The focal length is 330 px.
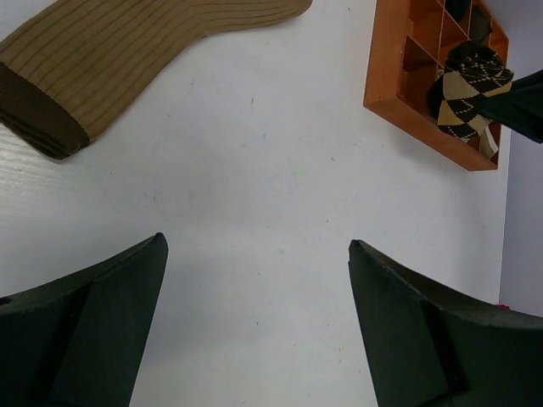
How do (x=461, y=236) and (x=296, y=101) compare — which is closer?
(x=296, y=101)

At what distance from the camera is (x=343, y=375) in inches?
16.64

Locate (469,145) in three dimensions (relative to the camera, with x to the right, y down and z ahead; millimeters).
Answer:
(311, -94, 514)

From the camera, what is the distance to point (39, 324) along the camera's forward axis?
6.8 centimetres

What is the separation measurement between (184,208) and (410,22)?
449mm

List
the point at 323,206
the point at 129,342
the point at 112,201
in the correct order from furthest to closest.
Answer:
the point at 323,206 → the point at 112,201 → the point at 129,342

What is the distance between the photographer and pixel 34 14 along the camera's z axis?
0.723ft

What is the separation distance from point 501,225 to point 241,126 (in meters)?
0.709

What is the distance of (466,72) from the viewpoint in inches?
14.17

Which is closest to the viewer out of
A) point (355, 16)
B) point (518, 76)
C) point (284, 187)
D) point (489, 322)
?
point (489, 322)

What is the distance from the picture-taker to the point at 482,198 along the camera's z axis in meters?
0.678

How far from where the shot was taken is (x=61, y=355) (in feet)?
0.248

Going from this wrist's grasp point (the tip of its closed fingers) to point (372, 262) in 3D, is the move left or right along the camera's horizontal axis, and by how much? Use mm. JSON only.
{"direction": "right", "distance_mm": 41}

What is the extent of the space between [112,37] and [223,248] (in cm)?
19.3

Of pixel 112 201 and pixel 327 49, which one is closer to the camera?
pixel 112 201

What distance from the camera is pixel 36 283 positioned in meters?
0.225

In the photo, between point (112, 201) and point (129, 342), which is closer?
point (129, 342)

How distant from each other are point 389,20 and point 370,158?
18.1cm

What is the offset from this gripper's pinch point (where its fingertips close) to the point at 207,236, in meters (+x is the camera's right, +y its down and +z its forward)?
(-0.051, 0.011, 0.154)

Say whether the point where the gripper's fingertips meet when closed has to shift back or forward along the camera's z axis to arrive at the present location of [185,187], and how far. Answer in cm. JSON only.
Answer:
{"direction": "forward", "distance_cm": 14.0}

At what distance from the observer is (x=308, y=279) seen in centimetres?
38.1

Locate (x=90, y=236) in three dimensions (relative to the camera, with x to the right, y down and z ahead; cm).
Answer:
(-13.3, 2.3, 24.4)

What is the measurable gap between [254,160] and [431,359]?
0.911 ft

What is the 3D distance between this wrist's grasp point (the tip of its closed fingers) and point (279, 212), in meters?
0.205

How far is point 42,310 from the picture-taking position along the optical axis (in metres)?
0.069

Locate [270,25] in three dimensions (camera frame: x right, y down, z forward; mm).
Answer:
(0, -183, 333)

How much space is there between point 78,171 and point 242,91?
16.5cm
